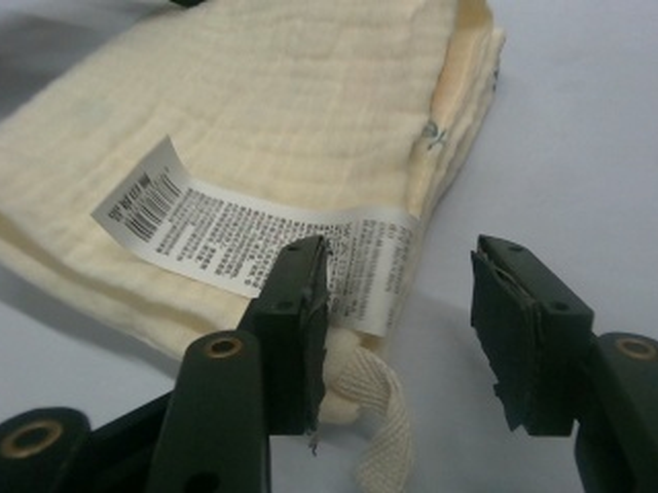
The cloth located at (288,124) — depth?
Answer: About 16.7 centimetres.
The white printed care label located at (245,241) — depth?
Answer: About 12.5 centimetres.
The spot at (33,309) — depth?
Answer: About 14.7 centimetres.
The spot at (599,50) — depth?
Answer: About 16.7 centimetres.
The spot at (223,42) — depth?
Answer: About 20.2 centimetres.
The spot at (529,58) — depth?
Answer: About 17.1 centimetres.
